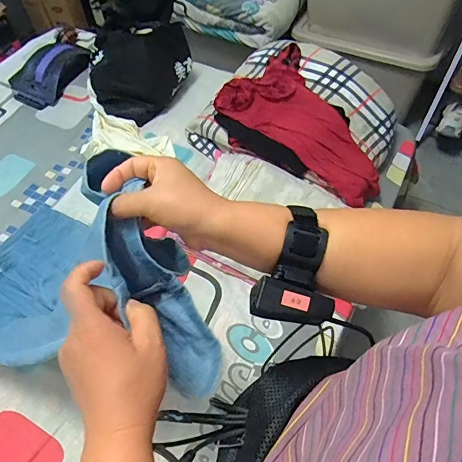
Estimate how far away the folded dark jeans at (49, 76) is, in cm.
152.5
